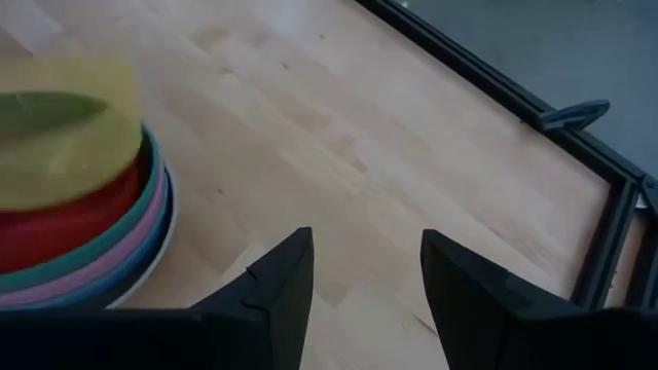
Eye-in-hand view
What's the horizontal offset of the black frame rail located at <617, 236> from the tool tip in this view in centimeters?
right by 32.4

How far off is the black frame rail located at <617, 236> from whoever took this picture in centimeters? Leave out the unit.
38.6

